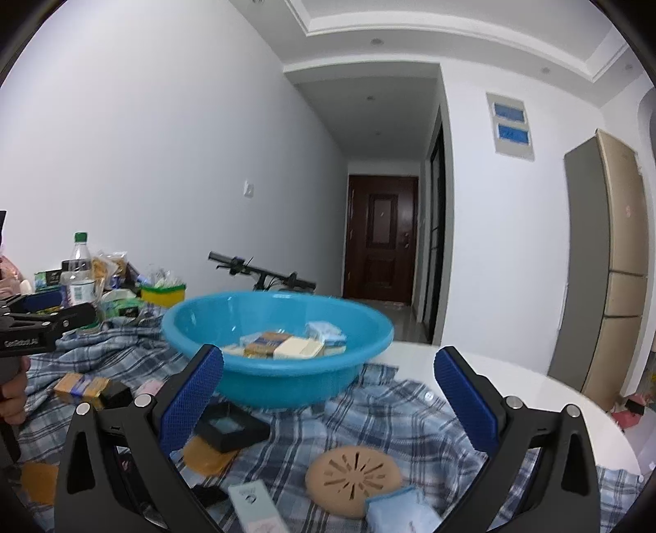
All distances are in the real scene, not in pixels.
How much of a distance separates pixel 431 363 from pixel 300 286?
751mm

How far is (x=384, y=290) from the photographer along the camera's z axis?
13.703ft

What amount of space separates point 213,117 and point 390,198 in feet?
11.207

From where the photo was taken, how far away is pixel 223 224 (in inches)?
50.89

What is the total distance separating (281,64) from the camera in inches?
59.38

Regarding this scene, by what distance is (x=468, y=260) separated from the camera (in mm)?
1368

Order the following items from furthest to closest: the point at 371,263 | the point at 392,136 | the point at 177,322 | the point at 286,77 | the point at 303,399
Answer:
the point at 371,263 > the point at 392,136 > the point at 286,77 > the point at 177,322 > the point at 303,399

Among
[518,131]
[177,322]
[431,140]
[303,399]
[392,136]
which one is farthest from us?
[392,136]

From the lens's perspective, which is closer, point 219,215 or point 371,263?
point 219,215

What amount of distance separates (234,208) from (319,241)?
5.406ft

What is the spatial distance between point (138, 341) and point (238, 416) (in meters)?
0.264

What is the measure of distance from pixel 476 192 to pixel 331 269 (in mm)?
2479

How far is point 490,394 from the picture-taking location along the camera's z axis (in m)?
0.066

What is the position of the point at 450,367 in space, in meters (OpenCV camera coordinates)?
(0.050, 0.038, 0.089)

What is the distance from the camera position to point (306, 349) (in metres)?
0.332

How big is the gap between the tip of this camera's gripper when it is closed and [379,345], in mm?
161

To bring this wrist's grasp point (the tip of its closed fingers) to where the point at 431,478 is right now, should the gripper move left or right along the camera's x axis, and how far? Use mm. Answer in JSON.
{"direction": "right", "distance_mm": 93}

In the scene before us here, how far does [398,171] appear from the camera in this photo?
3.880 m

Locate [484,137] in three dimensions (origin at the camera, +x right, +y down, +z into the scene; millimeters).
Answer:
(1021, -889, 1232)

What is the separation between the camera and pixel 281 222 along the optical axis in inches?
77.91

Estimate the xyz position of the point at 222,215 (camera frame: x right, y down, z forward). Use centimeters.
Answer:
(-57.1, -31.7, 127.2)

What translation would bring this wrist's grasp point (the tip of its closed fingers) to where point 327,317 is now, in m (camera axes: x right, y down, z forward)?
(0.000, 0.047, 0.354)

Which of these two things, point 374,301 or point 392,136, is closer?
point 392,136

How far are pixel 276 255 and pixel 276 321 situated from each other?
1482 millimetres

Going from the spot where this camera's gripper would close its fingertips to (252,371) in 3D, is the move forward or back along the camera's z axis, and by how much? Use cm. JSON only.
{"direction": "forward", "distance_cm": 7.2}

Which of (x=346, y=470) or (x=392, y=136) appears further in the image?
(x=392, y=136)

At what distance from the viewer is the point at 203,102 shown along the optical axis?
0.928 m
